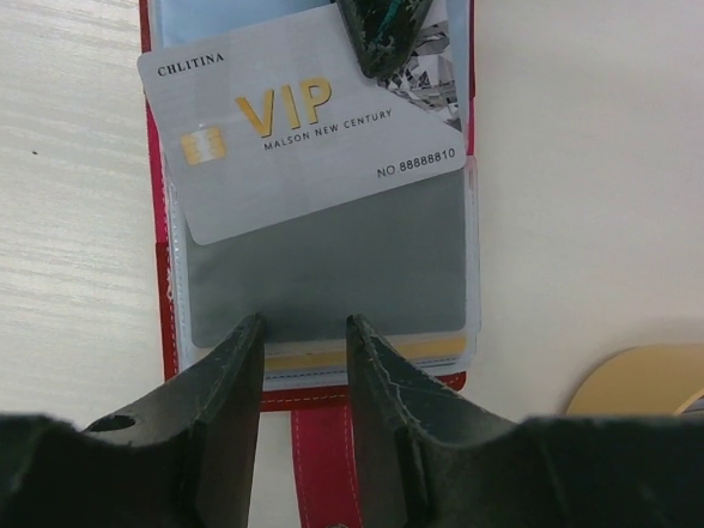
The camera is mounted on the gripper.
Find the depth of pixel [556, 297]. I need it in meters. 0.198 meters
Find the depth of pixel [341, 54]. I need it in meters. 0.146 meters
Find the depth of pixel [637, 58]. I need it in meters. 0.193 meters
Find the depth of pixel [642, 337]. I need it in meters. 0.210 meters
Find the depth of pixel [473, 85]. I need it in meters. 0.176 meters
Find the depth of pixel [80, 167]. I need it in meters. 0.149 meters
